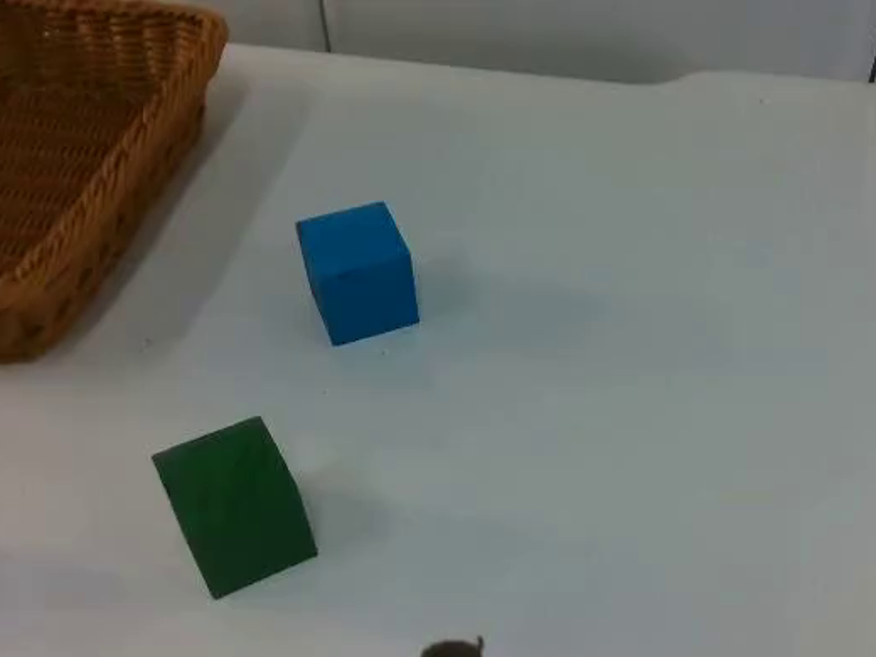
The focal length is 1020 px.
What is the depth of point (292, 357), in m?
0.550
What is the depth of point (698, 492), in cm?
48.9
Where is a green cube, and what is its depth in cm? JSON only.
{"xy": [236, 502], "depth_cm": 42.8}
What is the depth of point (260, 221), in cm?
62.6
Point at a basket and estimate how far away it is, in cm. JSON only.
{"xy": [98, 78], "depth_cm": 69.4}
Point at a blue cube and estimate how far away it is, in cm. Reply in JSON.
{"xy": [356, 255], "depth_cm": 53.0}
